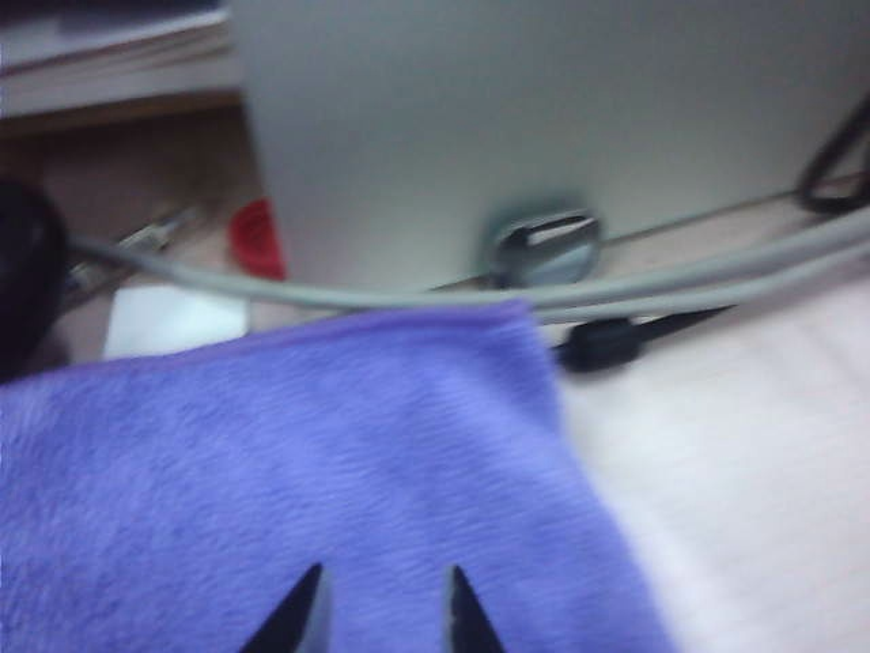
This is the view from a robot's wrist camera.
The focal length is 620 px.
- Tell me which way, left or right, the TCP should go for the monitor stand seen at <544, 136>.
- Hmm, right.
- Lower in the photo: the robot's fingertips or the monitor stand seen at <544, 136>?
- In the photo, the robot's fingertips appear lower than the monitor stand seen at <544, 136>.
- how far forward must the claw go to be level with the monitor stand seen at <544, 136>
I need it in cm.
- Still 11.8 cm.
